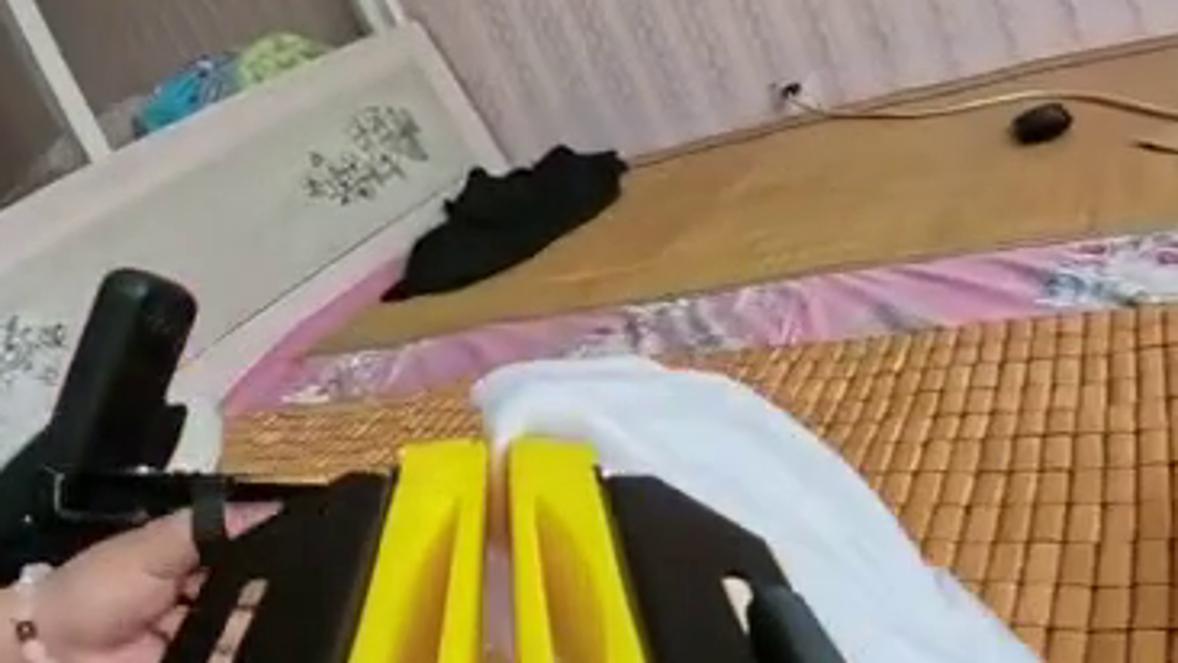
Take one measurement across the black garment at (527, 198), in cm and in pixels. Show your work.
Physical size ≈ 55.2 cm
Opposite edges: (394, 284), (600, 152)
Size in pixels = √((600 − 394)² + (284 − 152)²) = 245 px
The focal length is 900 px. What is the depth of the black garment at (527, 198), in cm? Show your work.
Distance = focal length × physical size ÷ size in pixels = 900 × 55.2 ÷ 245 = 202.8 cm
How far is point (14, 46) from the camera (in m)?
1.591
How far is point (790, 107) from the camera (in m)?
1.792
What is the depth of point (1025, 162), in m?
1.021
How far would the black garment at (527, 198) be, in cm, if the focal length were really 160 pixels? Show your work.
Distance = focal length × physical size ÷ size in pixels = 160 × 55.2 ÷ 245 = 36.0 cm
